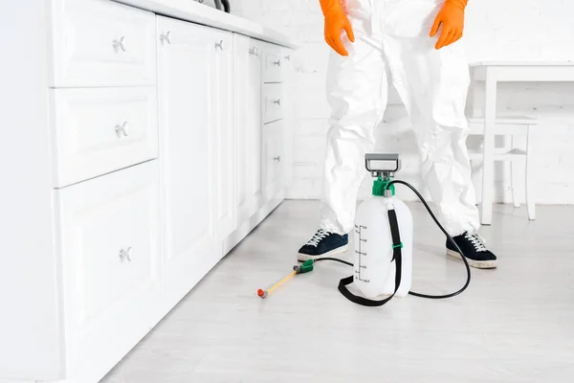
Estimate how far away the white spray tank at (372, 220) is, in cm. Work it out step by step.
Endpoints: (397, 154), (366, 306)
Physical size: about 39.2 cm
Size in pixels = sqrt((397 - 366)^2 + (306 - 154)^2) = 155 px
Focal length: about 690 px
Distance from the camera = focal length * physical size / size in pixels = 690 * 39.2 / 155 = 174.5 cm
